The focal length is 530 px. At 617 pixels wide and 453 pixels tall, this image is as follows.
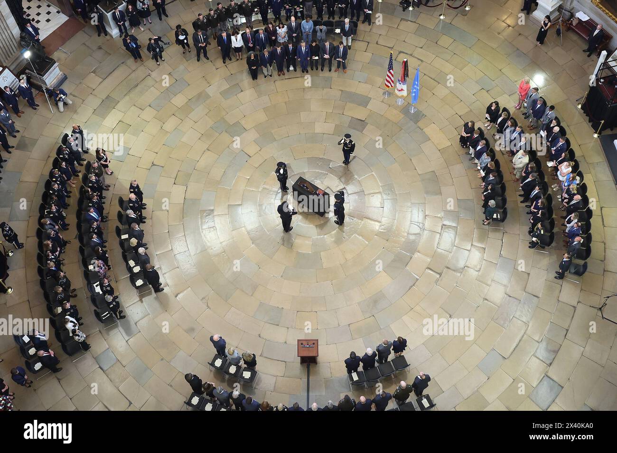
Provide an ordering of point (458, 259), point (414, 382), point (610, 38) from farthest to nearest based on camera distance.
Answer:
point (610, 38) > point (458, 259) > point (414, 382)

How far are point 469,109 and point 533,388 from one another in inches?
532

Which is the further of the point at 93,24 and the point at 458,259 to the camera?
the point at 93,24

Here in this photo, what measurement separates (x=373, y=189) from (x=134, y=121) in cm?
1216

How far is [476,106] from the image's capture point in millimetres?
25938

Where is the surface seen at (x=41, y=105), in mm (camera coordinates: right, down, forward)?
(-13254, -6020, 26453)

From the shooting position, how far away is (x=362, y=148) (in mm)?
24953

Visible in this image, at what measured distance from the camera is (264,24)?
29359mm

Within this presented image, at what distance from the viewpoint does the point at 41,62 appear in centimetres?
2662

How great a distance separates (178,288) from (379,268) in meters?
8.18

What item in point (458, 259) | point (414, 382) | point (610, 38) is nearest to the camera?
point (414, 382)

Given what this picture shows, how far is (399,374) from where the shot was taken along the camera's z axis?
19.3 meters

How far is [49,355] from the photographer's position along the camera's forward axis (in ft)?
61.1

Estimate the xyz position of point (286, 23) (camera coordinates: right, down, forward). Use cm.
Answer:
(-119, -1119, 2938)

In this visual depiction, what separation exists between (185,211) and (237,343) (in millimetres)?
6702

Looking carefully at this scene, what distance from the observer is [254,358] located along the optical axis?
18.6 meters

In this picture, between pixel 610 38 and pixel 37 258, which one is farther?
pixel 610 38

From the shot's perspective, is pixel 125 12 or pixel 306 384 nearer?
pixel 306 384

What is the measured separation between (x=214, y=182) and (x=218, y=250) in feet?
11.6

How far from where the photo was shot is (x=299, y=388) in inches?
749

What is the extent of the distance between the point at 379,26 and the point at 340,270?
49.7ft

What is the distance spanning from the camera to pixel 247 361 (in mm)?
18656
